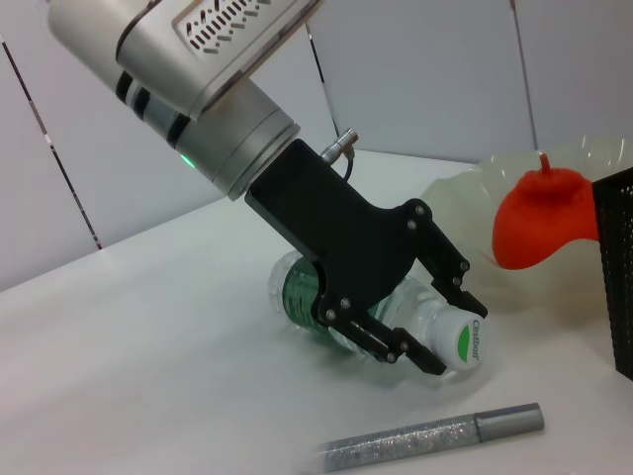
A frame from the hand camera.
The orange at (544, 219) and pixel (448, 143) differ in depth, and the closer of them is the orange at (544, 219).
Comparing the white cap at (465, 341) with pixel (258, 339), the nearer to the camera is the white cap at (465, 341).
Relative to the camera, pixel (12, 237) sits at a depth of 79.3 cm.
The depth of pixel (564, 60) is 54.7 cm.
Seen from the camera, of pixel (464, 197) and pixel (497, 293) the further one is pixel (464, 197).
